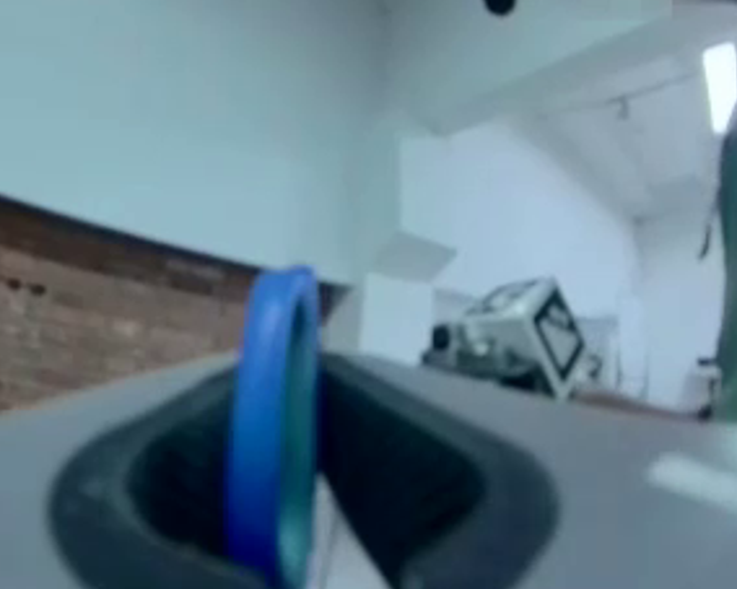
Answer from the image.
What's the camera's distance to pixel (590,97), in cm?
Estimated at 258.0 cm.
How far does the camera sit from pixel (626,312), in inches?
Maybe 145.4 in.
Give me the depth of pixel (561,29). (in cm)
About 103.5 cm.
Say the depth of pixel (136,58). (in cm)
Estimated at 85.2 cm.
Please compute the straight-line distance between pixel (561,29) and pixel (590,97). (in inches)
~77.1 in
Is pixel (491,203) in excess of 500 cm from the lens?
No.
